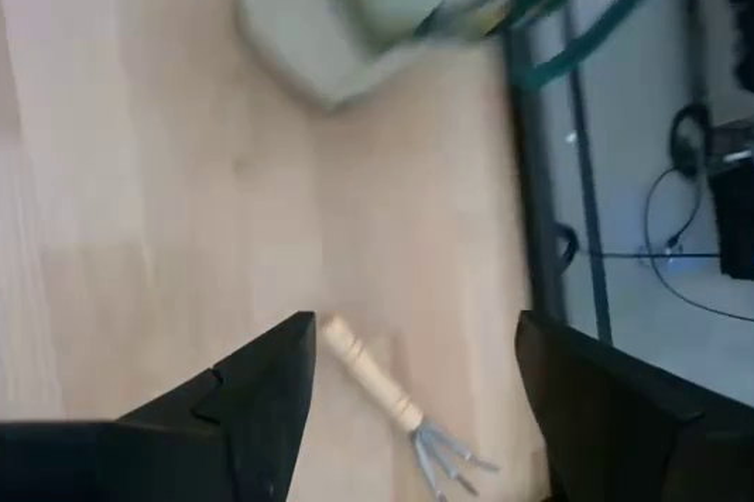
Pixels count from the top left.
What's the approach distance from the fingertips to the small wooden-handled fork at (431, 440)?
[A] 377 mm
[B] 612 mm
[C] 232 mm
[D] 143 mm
D
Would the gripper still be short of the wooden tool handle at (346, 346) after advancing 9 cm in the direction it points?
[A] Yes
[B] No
A
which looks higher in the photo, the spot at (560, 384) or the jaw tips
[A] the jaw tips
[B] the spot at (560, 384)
A
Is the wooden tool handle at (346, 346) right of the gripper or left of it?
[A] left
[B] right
A
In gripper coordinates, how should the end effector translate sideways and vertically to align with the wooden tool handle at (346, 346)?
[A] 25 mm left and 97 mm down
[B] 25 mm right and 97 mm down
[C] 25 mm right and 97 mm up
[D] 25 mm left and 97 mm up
A
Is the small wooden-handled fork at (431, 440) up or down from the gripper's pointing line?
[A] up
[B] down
B
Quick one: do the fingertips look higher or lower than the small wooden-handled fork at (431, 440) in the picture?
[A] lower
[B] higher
B
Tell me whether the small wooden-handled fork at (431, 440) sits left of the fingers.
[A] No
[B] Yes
A
